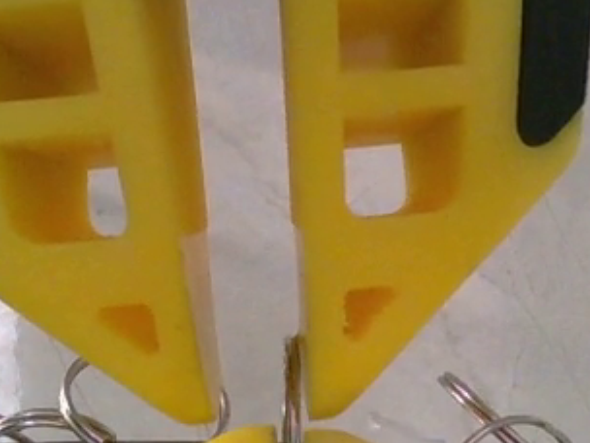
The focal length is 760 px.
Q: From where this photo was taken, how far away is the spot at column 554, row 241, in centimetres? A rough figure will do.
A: 35 cm or so.
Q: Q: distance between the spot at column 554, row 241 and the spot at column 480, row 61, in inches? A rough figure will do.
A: 12 in
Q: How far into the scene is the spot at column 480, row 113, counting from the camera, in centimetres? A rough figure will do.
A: Somewhere near 7 cm.
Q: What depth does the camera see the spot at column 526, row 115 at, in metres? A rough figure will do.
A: About 0.07 m.
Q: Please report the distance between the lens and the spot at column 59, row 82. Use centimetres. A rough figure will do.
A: It's roughly 7 cm from the lens.
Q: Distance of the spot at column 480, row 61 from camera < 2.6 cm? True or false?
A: False.
